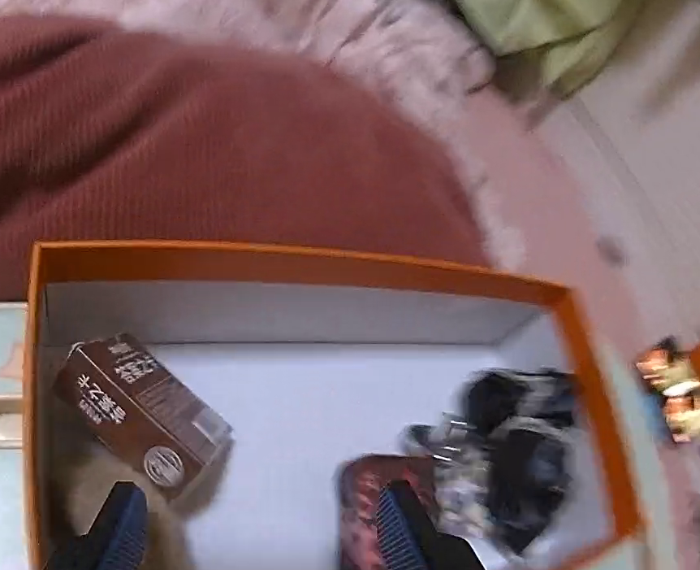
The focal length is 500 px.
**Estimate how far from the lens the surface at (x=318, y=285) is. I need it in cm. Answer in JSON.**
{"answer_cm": 20.6}

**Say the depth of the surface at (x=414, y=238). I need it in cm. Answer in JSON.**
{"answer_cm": 28.2}

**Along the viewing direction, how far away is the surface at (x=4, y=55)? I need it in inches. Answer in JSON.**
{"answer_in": 7.6}

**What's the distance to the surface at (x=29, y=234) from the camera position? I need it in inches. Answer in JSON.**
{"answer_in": 6.7}

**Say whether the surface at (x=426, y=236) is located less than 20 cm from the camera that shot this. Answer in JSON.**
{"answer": false}

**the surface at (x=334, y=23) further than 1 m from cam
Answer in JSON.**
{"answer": false}

